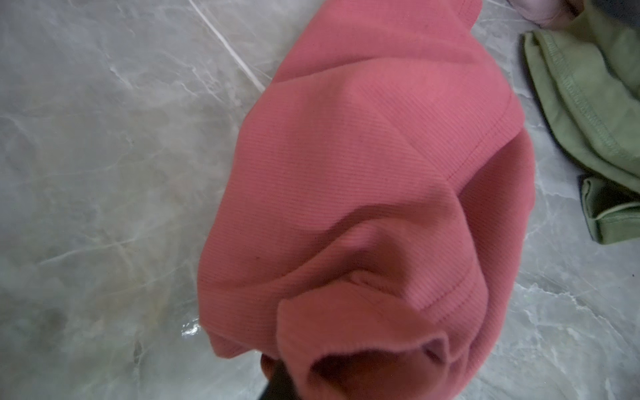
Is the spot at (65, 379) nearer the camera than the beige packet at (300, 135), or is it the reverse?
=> Beige packet not visible
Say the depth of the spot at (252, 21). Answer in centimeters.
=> 16.3 cm
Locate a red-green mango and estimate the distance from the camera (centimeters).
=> Not in the image
